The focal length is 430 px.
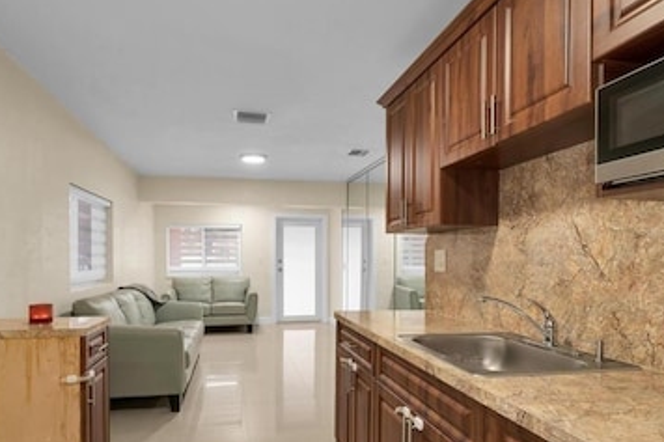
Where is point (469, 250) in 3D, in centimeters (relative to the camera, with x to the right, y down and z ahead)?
(77, 19, 248)

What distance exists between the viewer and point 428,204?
2.33 meters

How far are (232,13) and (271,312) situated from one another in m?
5.84

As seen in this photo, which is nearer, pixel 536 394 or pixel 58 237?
pixel 536 394

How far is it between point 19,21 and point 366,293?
242 inches

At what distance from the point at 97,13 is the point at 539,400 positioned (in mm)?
2691

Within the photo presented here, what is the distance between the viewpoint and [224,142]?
494cm

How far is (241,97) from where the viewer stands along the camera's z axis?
3582 millimetres

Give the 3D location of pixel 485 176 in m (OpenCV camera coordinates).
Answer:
(0.78, -0.21, 2.30)

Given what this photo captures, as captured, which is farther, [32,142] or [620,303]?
[32,142]

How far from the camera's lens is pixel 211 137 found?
15.4ft

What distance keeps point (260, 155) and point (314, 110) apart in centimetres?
180

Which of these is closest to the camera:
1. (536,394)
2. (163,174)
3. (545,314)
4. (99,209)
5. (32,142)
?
(536,394)

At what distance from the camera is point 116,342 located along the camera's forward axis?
10.6 feet

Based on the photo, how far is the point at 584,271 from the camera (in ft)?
5.60

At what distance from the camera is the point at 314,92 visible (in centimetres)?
351

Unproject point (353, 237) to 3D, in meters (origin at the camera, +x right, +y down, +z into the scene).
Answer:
(0.35, 0.37, 7.85)

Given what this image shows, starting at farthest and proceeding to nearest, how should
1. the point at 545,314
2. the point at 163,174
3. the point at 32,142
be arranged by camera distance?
the point at 163,174 > the point at 32,142 > the point at 545,314

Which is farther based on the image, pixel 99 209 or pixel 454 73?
pixel 99 209

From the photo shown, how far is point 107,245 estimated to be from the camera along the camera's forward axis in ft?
16.9

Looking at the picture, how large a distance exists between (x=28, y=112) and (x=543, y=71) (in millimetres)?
3234

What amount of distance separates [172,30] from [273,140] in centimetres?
237

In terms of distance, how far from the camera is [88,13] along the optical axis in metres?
2.34
